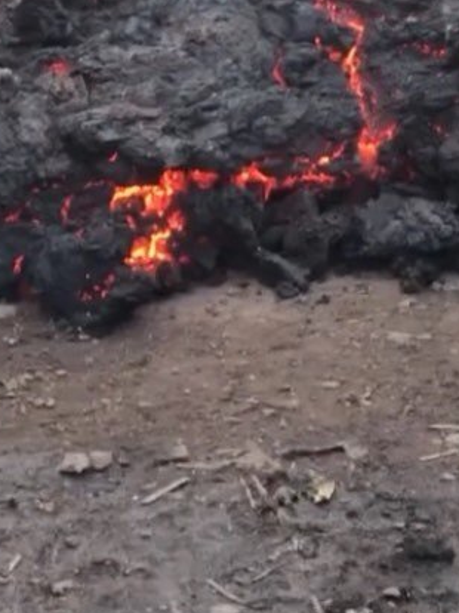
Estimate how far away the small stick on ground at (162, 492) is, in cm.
400.8
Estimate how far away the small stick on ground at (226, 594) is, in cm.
353.7
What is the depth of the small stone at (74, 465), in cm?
412.9
